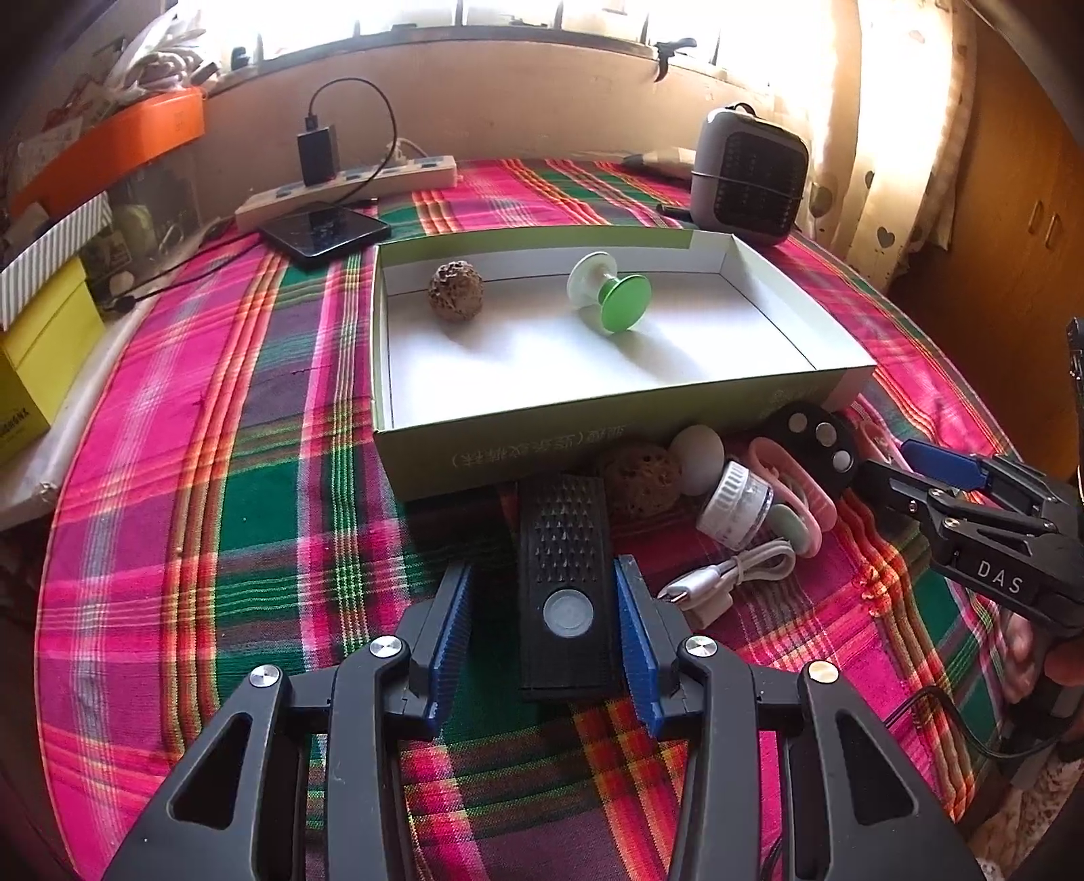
To reach the round button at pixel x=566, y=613, the phone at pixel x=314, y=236 would have to move horizontally in the image, toward the right.
toward the phone, the camera-relative depth direction for the round button: farther
the power strip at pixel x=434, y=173 is the destination; in depth from the camera, the round button goes farther
